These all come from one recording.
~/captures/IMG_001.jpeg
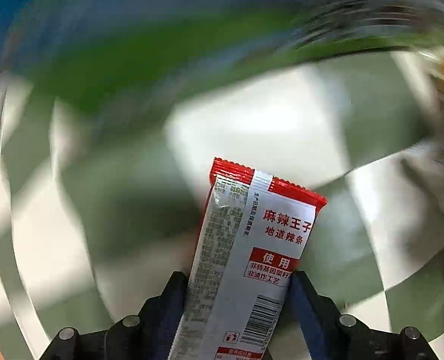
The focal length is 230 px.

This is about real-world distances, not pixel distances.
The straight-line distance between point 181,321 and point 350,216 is 9.8 cm.
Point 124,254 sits 11.0 cm from the camera.
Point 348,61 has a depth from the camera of 10.5 cm.
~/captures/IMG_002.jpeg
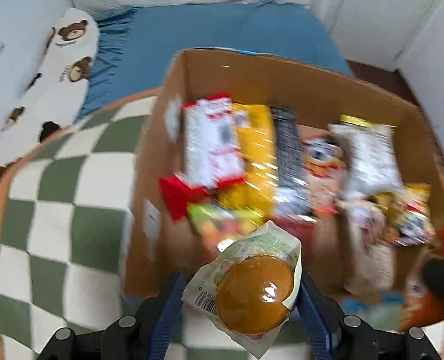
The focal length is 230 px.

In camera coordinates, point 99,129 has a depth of 35.0 cm.
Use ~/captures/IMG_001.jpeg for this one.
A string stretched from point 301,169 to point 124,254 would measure 9.9 cm.
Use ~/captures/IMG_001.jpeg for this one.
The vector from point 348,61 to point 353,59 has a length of 0.4 cm.
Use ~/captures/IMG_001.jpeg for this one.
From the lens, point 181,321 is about 9.7 cm away.
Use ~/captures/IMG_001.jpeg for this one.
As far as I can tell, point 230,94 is 10.9 cm from the camera.
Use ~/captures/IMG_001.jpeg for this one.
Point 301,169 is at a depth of 10.3 cm.
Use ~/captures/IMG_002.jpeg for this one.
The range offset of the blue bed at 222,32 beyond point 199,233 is 76.7 cm.
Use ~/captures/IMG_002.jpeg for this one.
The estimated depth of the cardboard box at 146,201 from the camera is 21.1 cm.
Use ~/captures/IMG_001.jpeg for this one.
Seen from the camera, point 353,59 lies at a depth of 10.5 cm.
